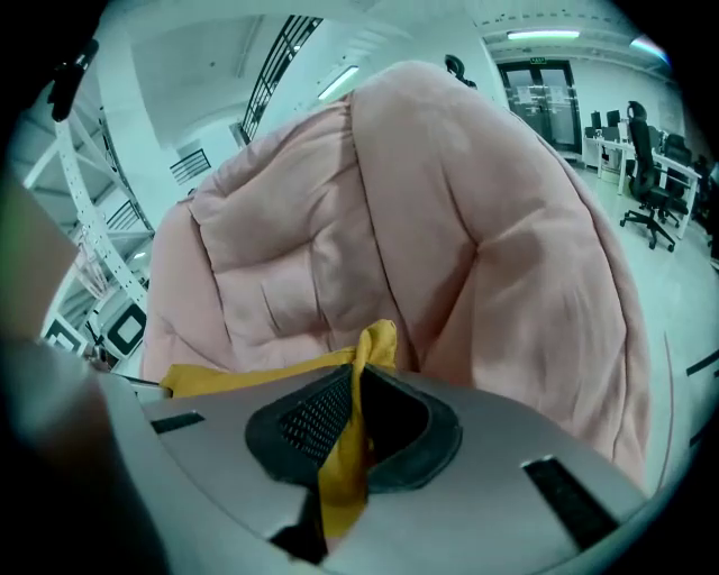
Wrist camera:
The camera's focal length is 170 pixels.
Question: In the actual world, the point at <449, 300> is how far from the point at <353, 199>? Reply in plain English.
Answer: Just about 18.0 centimetres.

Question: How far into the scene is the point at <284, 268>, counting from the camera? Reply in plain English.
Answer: Somewhere near 27.0 centimetres.

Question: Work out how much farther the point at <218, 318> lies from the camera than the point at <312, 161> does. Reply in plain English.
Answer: The point at <218, 318> is farther by 7.8 centimetres.

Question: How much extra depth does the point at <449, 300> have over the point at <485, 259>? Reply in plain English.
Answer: About 4.1 centimetres further away.

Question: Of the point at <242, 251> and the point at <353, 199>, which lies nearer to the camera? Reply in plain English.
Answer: The point at <353, 199> is closest.

